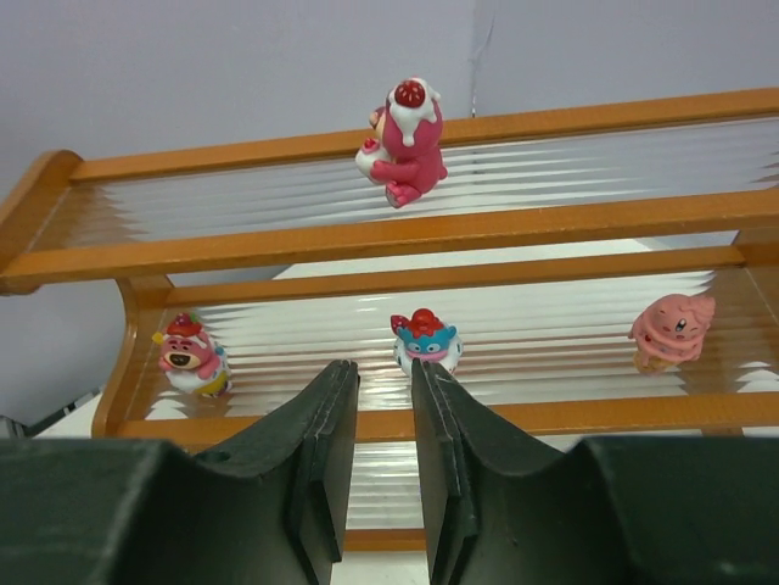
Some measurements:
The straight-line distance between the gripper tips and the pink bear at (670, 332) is 0.21 metres.
